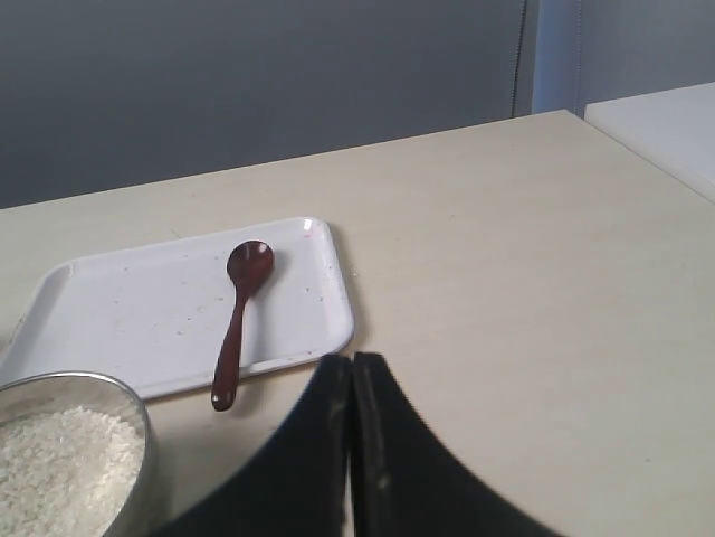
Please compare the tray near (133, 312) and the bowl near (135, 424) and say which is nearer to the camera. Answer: The bowl
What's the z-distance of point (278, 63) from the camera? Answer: 81 cm
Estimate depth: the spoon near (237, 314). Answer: 42 cm
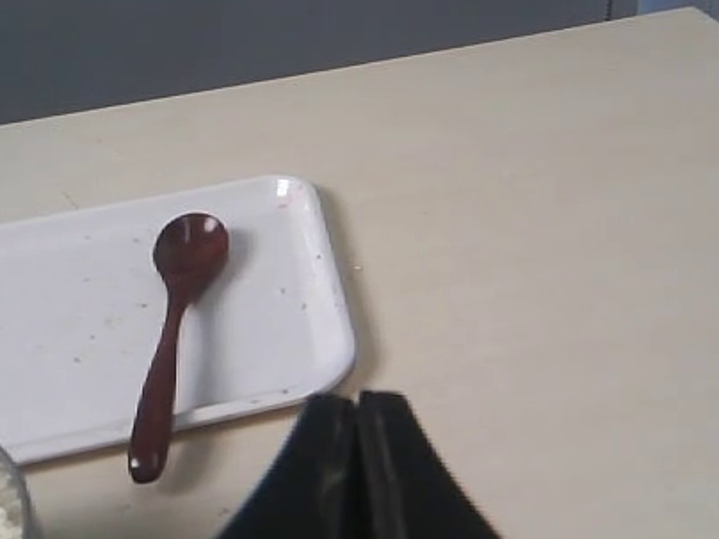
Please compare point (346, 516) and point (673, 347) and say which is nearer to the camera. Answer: Point (346, 516)
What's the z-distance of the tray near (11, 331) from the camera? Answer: 46 cm
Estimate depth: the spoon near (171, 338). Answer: 41 cm
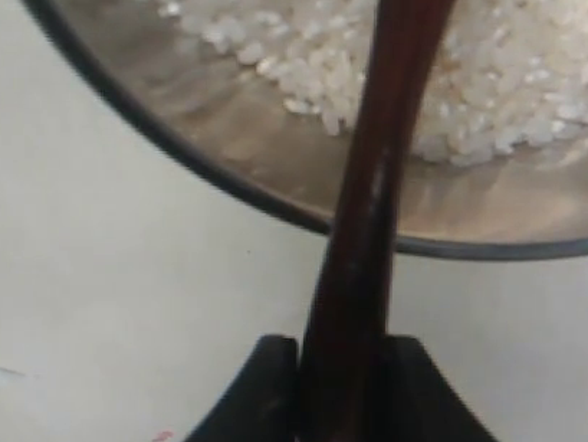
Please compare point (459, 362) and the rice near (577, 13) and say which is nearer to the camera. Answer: The rice near (577, 13)
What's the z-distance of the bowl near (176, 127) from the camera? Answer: 10 cm
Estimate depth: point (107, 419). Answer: 32 cm
